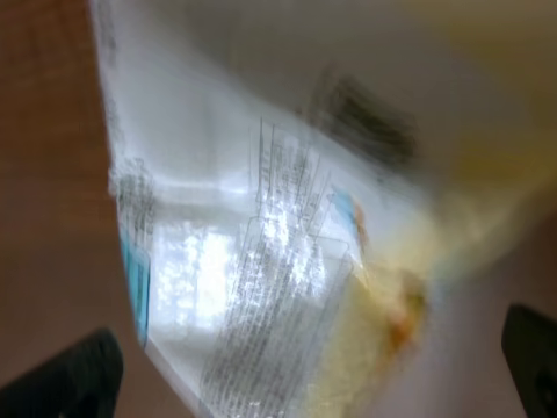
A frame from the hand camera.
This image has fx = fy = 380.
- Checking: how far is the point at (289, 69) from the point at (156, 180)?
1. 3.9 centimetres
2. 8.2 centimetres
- 2
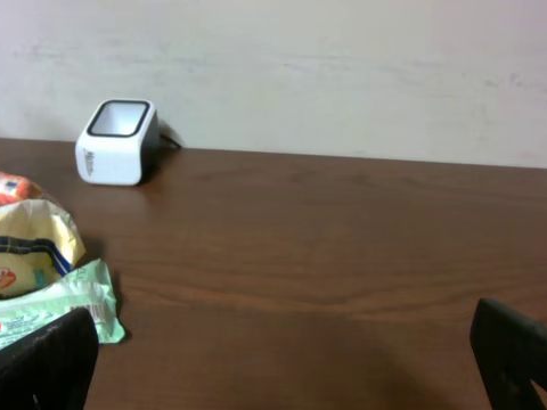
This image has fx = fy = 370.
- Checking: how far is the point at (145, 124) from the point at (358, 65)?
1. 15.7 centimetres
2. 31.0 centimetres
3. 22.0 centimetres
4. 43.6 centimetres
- 2
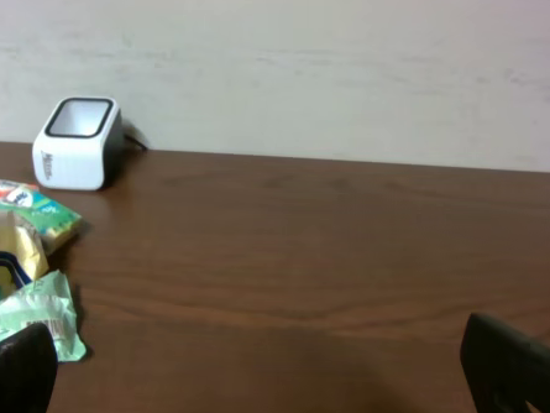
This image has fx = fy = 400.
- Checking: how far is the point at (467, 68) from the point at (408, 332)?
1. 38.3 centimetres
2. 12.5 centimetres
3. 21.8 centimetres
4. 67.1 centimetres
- 1
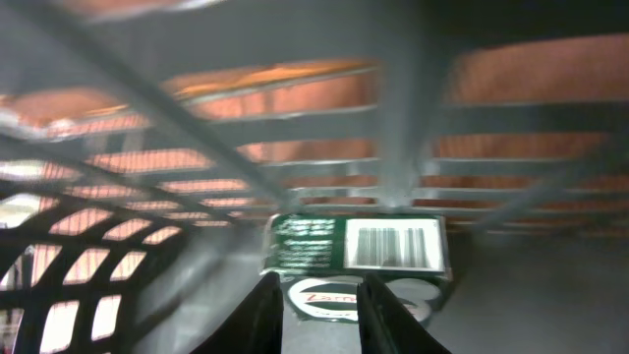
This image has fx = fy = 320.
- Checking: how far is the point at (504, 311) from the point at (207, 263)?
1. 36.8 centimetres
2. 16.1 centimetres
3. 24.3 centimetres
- 2
